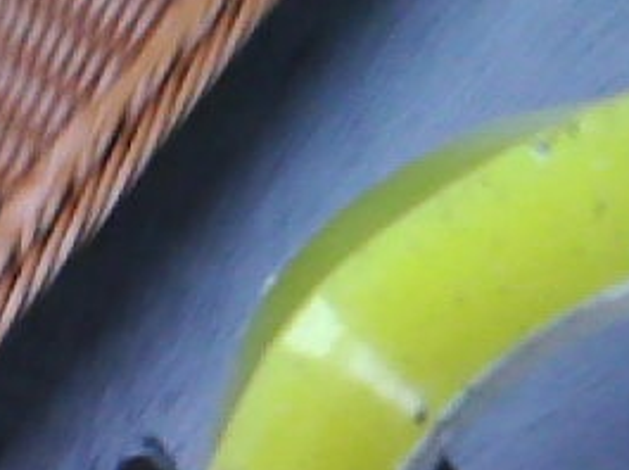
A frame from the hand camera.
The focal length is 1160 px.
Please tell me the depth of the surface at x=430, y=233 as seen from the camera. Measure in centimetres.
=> 8.5
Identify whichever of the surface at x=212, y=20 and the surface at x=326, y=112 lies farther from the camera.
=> surface at x=326, y=112
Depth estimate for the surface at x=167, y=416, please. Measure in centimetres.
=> 31.3
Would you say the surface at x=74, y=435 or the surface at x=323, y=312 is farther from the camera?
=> surface at x=74, y=435
